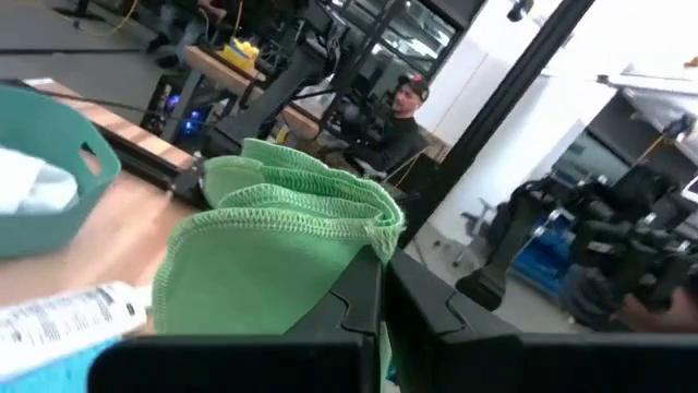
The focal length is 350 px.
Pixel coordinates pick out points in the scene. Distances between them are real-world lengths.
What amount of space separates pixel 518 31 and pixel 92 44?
4.423 metres

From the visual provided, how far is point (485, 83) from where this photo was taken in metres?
4.170

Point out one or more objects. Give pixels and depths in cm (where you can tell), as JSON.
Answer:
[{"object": "cap", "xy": [417, 85]}, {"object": "cloth", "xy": [273, 257], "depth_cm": 11.3}]

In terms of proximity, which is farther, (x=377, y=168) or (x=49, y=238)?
(x=377, y=168)

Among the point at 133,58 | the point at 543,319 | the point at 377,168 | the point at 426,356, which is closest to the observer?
the point at 426,356

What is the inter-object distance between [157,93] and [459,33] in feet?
11.024

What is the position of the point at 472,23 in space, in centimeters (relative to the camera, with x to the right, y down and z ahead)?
(140.4, -203.5, 405.0)

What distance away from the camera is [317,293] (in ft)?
0.370

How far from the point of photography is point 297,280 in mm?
113

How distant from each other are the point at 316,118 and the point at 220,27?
2321 millimetres

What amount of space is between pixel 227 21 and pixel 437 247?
11.276 ft

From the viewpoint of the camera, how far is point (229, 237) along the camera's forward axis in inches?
4.48

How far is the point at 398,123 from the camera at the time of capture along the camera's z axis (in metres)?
2.054

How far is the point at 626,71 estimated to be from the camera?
311.6 centimetres

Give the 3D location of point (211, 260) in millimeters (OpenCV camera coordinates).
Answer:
(-47, 20, 117)

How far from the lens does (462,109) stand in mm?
4275

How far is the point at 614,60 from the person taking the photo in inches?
124.61

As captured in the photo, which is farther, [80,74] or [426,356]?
[80,74]
